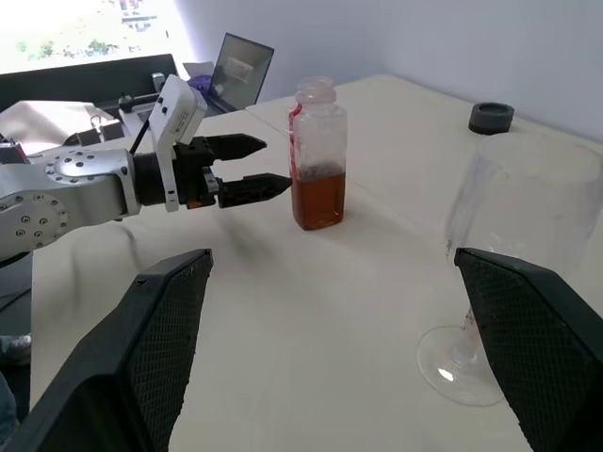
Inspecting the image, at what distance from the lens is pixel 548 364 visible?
67 millimetres

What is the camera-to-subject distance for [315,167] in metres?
0.37

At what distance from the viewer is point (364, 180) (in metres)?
0.48

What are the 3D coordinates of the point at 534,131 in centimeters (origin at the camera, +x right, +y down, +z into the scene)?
(37.6, -15.0, 57.7)

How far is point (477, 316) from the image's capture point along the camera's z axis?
9.5 centimetres

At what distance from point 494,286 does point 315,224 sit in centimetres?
32.2

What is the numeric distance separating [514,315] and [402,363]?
21.4 centimetres

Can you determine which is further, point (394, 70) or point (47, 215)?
point (394, 70)

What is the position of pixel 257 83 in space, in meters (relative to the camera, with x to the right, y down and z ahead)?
(-0.086, -0.322, 0.831)

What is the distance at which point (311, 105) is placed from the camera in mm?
342

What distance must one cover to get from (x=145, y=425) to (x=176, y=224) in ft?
1.23

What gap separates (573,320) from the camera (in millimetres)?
63

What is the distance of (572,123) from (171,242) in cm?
60.4

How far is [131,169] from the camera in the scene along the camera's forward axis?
0.32 metres

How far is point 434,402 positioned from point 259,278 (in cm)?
17.8

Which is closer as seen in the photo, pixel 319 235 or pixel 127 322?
pixel 127 322

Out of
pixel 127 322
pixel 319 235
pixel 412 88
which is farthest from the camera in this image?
pixel 412 88

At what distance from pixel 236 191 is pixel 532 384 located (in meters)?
0.29

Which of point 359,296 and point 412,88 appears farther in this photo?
point 412,88

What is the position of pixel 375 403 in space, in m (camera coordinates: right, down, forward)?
(0.054, 0.119, 0.249)

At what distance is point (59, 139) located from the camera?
3.923 ft

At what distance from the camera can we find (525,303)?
7.4 centimetres

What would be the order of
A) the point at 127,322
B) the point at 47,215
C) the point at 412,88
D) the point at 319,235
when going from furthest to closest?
the point at 412,88
the point at 319,235
the point at 47,215
the point at 127,322
